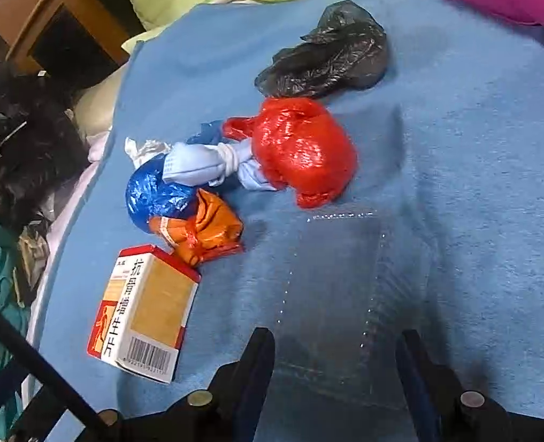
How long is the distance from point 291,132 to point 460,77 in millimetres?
135

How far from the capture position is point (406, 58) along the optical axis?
235 mm

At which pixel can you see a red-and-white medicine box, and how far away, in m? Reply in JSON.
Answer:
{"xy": [147, 311], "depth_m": 0.188}

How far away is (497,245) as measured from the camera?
0.127 m

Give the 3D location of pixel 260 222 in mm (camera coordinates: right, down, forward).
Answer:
(-8, 1, 221)

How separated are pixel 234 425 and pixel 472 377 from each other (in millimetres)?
98

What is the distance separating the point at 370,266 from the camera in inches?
6.27

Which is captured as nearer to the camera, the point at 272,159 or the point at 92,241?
the point at 272,159

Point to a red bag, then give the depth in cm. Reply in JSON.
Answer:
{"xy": [305, 147], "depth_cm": 16.3}

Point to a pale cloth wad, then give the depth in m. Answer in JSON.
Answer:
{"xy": [206, 164], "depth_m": 0.204}

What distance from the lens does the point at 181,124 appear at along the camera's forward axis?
16.03 inches

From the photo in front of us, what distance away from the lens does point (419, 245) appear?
5.86 inches

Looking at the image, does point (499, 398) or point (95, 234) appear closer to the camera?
point (499, 398)

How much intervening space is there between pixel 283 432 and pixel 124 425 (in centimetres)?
9.4

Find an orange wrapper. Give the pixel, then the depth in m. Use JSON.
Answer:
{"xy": [204, 230], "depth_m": 0.218}

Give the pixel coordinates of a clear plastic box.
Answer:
(348,279)

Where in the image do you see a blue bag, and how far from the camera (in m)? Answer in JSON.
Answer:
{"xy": [153, 193], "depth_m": 0.241}

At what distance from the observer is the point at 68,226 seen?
0.471m

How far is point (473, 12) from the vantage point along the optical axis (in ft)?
0.754

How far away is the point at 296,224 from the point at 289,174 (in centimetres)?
4.0

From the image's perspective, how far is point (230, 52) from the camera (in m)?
0.457

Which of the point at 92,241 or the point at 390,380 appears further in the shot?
the point at 92,241

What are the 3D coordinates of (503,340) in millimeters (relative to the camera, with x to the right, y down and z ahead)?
(94, 49, 105)
